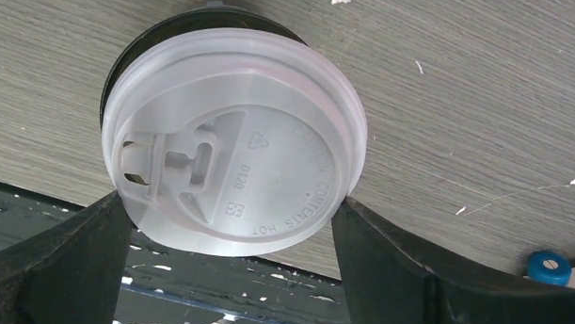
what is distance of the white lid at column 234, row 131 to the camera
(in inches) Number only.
4.9
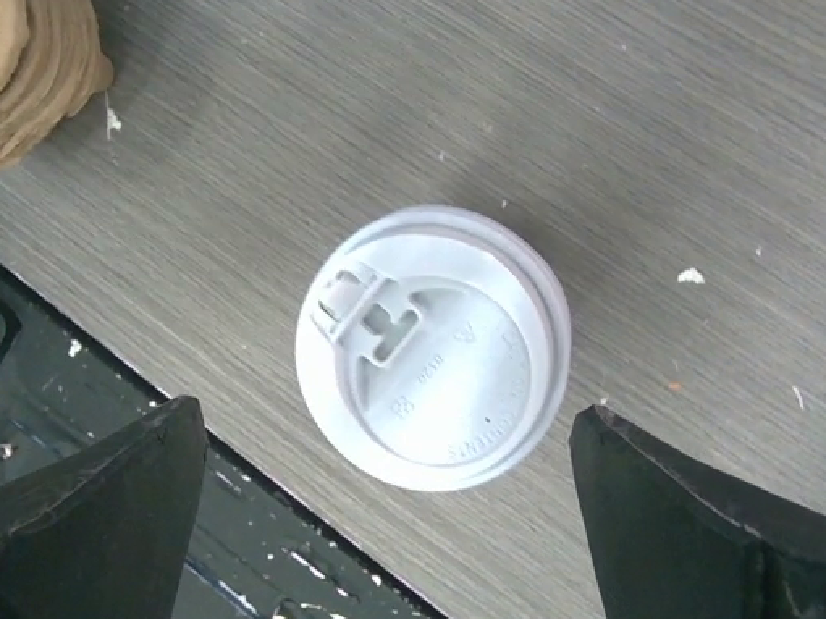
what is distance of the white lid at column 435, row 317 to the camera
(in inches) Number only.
8.4
